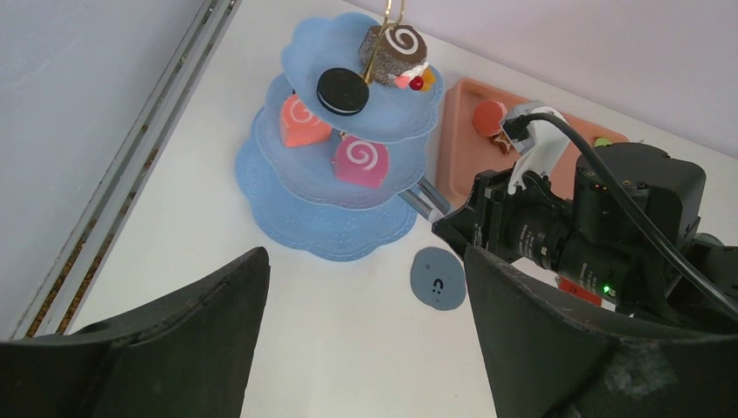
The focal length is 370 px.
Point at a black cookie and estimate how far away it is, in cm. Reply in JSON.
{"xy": [342, 86], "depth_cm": 32.6}
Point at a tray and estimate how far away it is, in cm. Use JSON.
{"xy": [470, 156], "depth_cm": 58.9}
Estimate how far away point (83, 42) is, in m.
0.395
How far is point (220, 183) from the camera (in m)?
0.492
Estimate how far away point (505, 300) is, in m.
0.105
